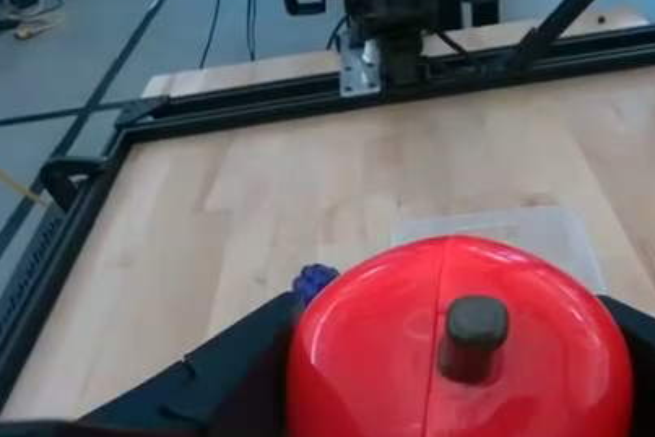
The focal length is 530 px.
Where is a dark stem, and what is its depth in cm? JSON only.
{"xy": [473, 337], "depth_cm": 6.2}
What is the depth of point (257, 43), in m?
2.870
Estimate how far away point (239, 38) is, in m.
2.963
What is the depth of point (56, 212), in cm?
62.0
